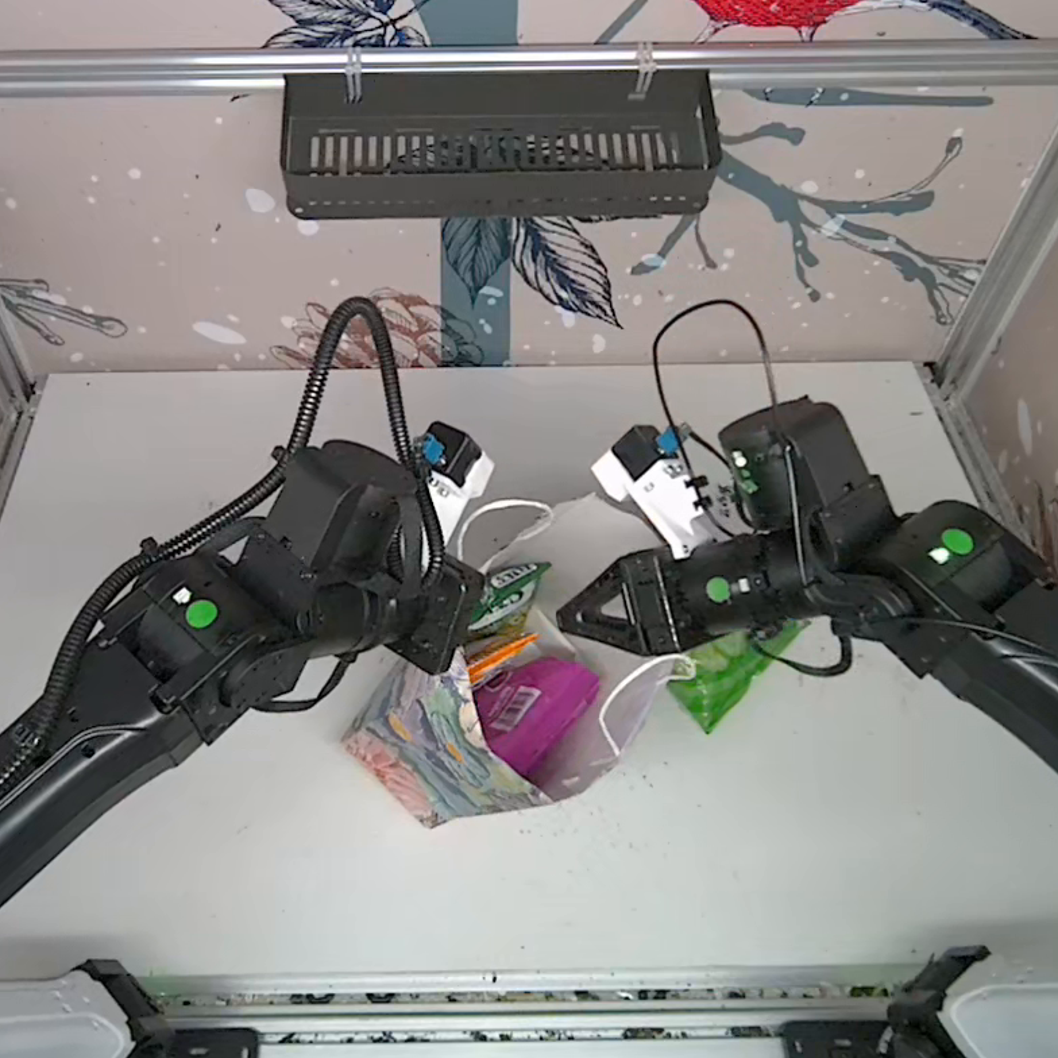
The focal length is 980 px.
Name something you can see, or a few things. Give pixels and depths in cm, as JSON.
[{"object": "black wire basket", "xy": [412, 153], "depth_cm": 106.7}]
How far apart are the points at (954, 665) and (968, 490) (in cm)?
73.1
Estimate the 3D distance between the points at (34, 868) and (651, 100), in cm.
83.3
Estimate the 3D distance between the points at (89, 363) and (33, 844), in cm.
91.6
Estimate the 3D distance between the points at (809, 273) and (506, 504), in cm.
71.1
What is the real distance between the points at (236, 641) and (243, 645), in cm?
0.4
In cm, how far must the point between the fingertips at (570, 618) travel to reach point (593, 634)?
3.9
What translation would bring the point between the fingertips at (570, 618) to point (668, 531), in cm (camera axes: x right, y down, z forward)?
5.4, -6.7, -6.7
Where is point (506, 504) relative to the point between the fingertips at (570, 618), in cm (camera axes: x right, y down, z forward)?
-4.9, -8.4, -5.7
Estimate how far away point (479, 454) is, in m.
0.626
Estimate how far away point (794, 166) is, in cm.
106.0
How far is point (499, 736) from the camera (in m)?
0.785
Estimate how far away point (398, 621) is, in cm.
59.2
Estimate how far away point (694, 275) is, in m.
1.173
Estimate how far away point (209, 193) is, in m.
1.086
